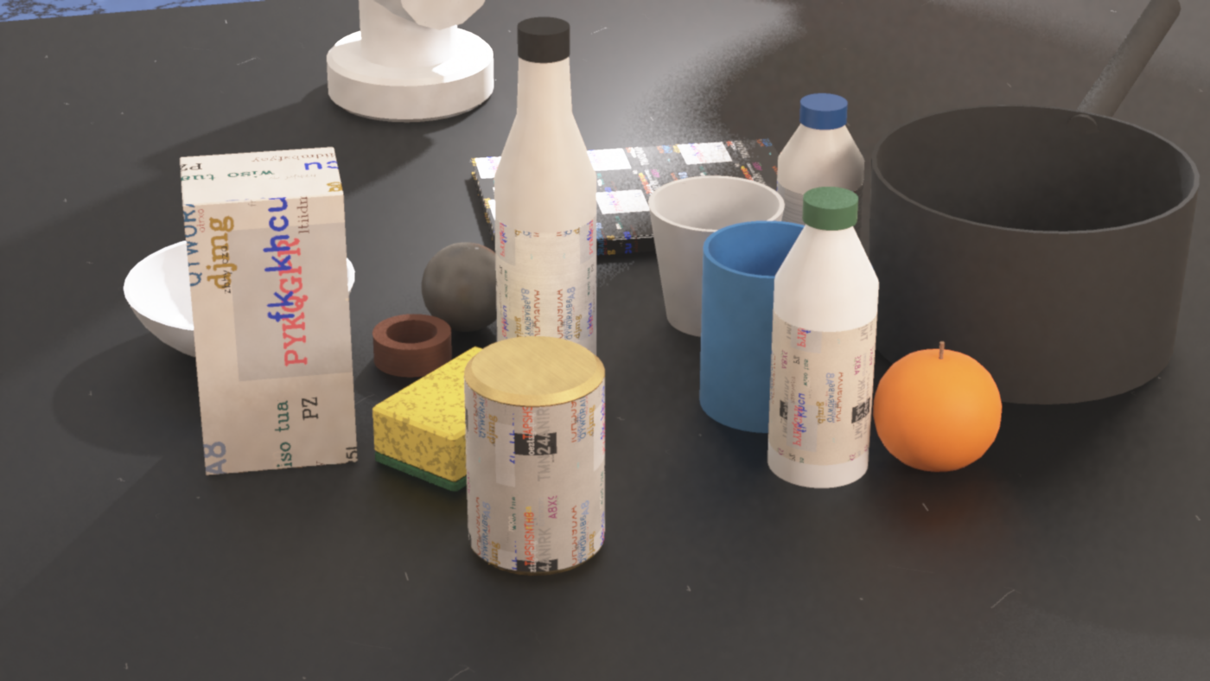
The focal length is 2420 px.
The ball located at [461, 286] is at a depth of 1.51 metres.
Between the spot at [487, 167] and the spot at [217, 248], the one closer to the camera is the spot at [217, 248].
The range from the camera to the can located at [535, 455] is 1.25 metres.
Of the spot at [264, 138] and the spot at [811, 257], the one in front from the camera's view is the spot at [811, 257].
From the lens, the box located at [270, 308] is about 1.34 metres away.
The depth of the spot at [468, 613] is 1.26 metres.
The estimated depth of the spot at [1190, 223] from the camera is 1.47 metres.
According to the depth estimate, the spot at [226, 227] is 1.32 metres from the camera.
